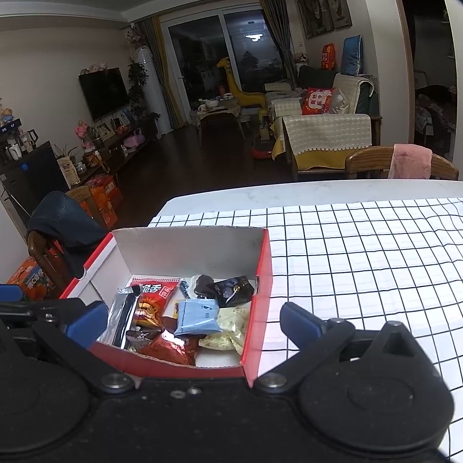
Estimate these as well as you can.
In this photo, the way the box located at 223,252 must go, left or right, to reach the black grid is right.
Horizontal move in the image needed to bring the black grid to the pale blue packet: left.
